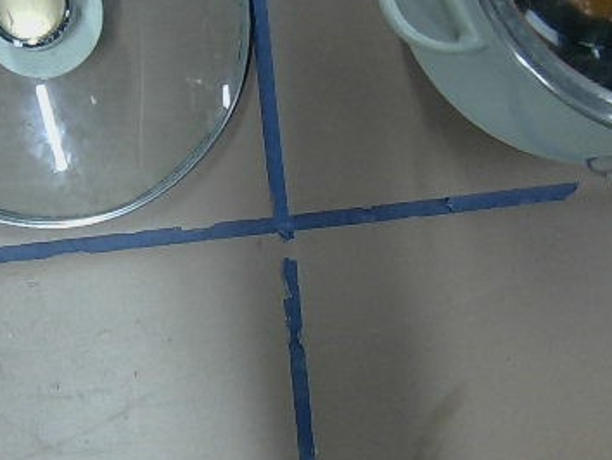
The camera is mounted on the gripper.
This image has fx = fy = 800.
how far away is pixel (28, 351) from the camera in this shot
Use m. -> 0.485 m
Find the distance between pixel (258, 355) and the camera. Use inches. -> 19.9 in
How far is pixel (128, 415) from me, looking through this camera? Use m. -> 0.496 m
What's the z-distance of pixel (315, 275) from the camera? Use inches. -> 19.9 in
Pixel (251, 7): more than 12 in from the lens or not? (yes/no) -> yes
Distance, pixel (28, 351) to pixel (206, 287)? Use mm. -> 119 mm
